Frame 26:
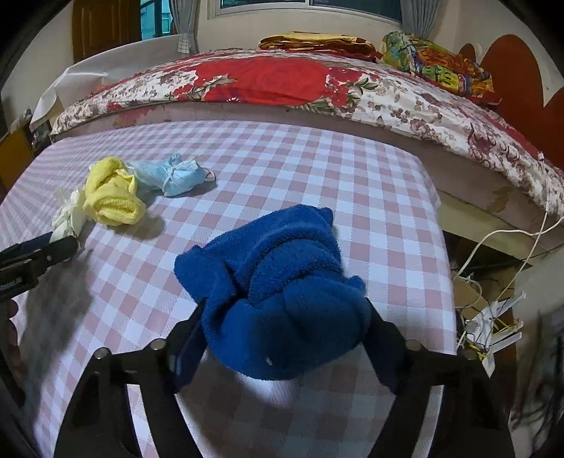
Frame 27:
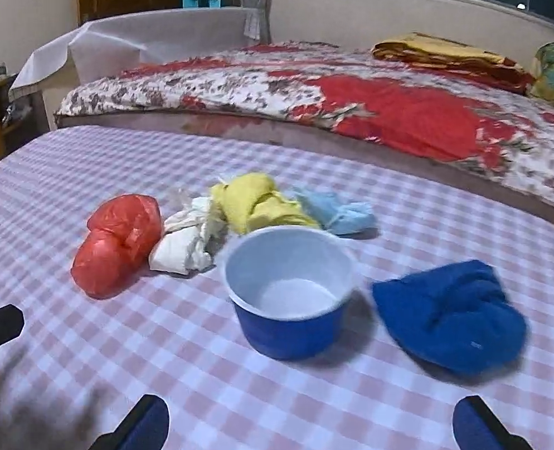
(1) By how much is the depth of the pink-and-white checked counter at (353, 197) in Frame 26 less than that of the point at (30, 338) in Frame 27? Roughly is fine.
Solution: 2 in
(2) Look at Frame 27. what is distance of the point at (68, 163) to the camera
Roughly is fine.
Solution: 22 in
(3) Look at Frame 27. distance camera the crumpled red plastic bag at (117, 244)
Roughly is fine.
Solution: 10 in
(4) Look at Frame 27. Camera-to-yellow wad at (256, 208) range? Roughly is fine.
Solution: 11 in
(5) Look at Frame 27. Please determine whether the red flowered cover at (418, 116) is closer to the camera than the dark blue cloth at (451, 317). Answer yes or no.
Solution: No
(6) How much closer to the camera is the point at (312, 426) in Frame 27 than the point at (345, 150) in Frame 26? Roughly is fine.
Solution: 3 in
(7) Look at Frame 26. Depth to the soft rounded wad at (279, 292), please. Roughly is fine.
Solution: 4 in
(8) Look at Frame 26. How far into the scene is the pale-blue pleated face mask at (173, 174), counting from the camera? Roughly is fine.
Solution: 7 in
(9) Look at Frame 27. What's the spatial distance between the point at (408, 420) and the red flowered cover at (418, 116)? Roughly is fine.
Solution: 16 in
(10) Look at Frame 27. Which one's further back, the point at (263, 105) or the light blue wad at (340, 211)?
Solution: The point at (263, 105)
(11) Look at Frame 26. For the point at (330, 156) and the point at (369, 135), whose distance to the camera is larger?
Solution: The point at (369, 135)
